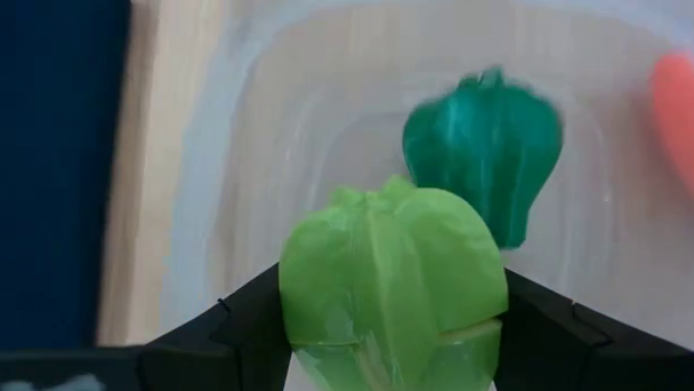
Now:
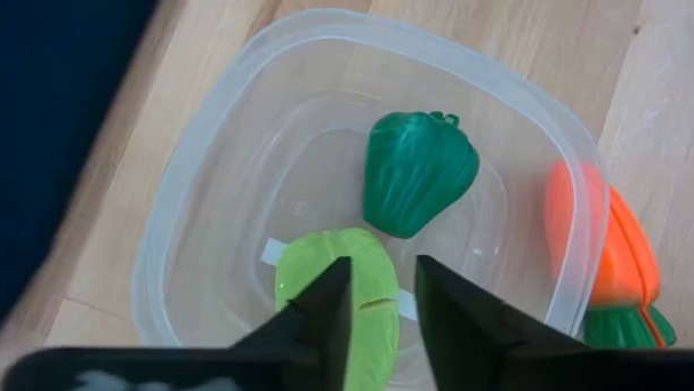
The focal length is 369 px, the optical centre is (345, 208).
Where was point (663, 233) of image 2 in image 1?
out of view
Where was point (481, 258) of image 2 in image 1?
[589, 214]
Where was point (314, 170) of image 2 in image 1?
[348, 174]
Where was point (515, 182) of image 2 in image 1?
[603, 104]
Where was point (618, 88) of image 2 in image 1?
out of view
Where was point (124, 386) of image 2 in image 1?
on the gripper
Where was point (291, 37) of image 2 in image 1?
[273, 32]
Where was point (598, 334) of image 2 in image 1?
out of view
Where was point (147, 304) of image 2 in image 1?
hidden
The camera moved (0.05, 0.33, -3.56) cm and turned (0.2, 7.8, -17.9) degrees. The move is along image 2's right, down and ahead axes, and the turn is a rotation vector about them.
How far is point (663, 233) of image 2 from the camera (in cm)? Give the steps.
Match in image 1: out of view, so can't triangulate
Depth ≈ 19.8 cm
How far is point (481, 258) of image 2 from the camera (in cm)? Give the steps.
Match in image 1: (589, 214)
Lens distortion: small
Corrected for the turn = (589, 214) rotated by (-0.2, -7.8, 17.9) degrees = (511, 277)
Shift in x = 511 - 481 = 30 px
Pixels from centre = 511 - 345 = 166 px
Depth = (focal length · move right - pixels from centre · move ahead) / shift = (369 · 0.05 - 166 · (-3.56)) / 30 = (18.45 - (-590.96)) / 30 = 609.41 / 30 = 20.3 cm
